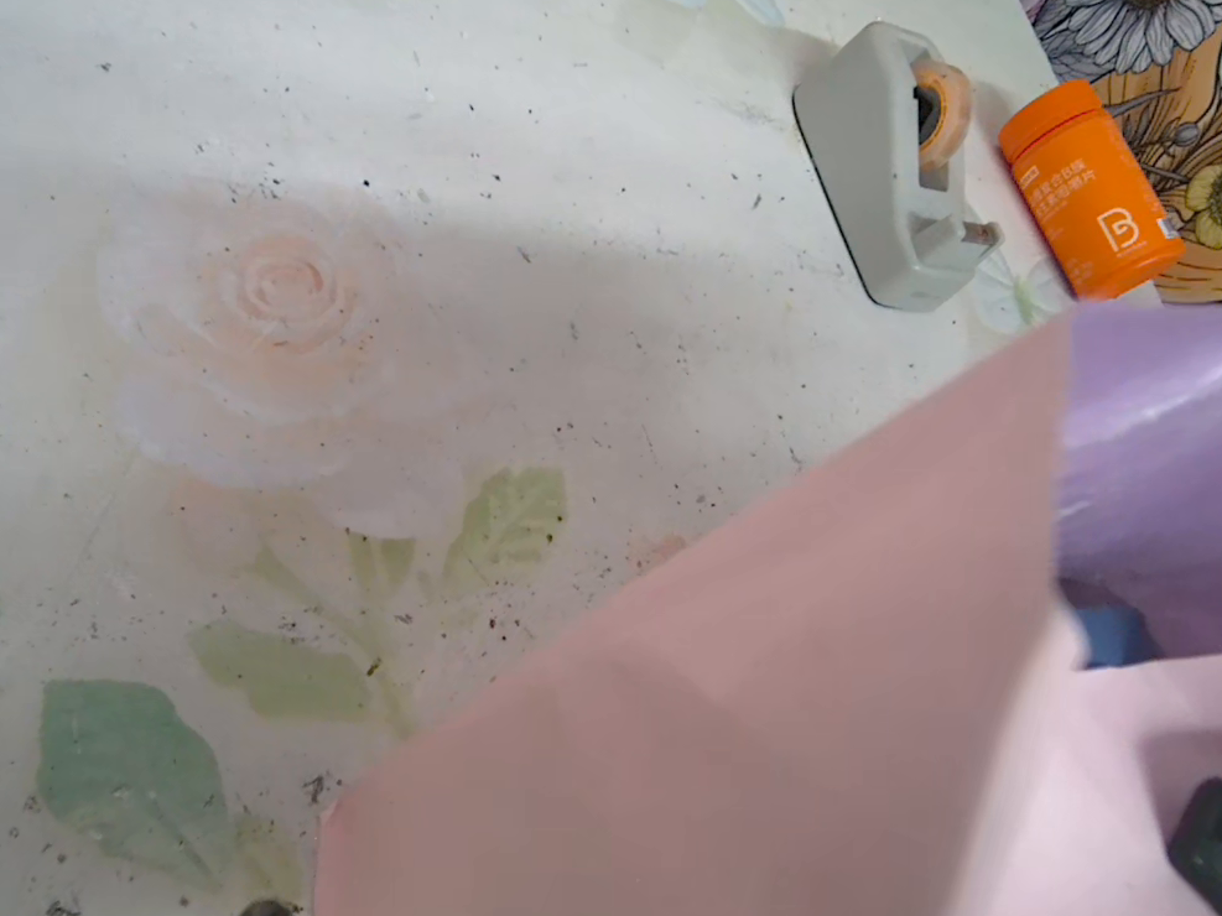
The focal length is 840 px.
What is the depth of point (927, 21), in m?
0.529
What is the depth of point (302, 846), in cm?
19.7
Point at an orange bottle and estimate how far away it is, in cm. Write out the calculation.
Pixel: (1087, 194)
Opposite edges: (1031, 103), (1141, 284)
Size in pixels = √((1141 − 1031)² + (284 − 103)²) = 212 px
Physical size ≈ 11.3 cm
Depth = focal length × physical size ÷ size in pixels = 840 × 11.3 ÷ 212 = 44.8 cm
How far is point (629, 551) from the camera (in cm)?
27.1
